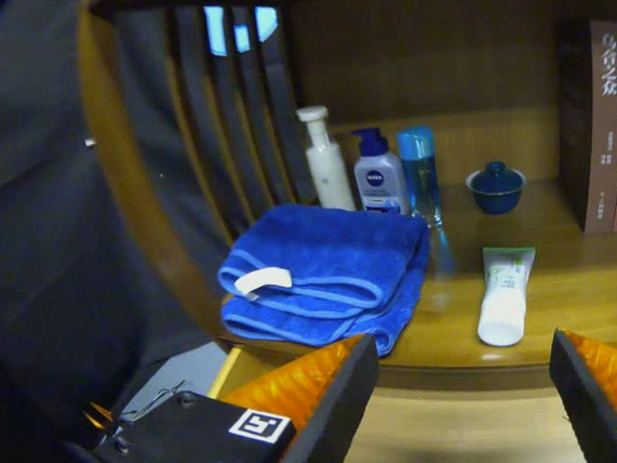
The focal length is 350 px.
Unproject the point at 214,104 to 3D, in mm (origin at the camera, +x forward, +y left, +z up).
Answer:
(362, 116, 149)

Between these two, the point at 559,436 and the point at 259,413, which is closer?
the point at 259,413

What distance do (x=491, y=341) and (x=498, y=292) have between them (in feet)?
0.172

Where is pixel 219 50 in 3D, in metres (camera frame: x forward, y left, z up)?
(0.360, 0.129, 0.227)

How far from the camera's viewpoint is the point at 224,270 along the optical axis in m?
0.327

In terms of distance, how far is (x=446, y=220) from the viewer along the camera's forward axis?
42.5 cm

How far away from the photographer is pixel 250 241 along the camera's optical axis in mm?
346

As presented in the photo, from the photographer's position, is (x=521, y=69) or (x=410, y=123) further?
(x=410, y=123)

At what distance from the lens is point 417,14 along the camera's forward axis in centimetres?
37.3

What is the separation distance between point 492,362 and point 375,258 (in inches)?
5.44

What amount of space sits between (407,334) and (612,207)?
10.54 inches

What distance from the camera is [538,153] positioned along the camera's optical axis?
0.412 metres

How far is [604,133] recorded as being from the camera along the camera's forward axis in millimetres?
231

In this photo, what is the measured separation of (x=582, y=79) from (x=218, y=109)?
38.9 centimetres

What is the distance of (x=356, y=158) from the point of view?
20.15 inches

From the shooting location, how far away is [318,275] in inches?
12.02

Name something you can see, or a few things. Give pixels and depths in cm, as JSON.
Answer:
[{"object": "green label", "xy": [506, 294], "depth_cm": 25.7}, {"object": "blue-capped bottle", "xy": [378, 172], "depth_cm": 42.5}, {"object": "small dark blue lidded bowl", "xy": [496, 186], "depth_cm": 36.6}, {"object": "folded blue towel", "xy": [322, 275], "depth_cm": 30.2}, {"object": "pulled-out wooden drawer", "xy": [468, 448], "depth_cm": 25.9}, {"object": "white pump bottle", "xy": [327, 158], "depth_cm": 42.3}]
